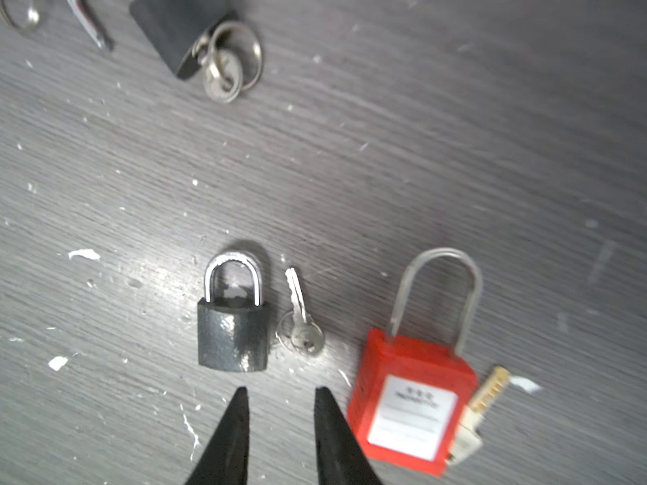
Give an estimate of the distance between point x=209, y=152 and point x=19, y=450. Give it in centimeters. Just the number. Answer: 19.8
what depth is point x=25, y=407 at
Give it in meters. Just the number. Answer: 0.128
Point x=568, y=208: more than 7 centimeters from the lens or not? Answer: yes
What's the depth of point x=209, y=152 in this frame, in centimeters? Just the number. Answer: 11.2
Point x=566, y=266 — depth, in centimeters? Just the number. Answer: 12.8
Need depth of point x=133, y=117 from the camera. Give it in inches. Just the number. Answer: 4.2
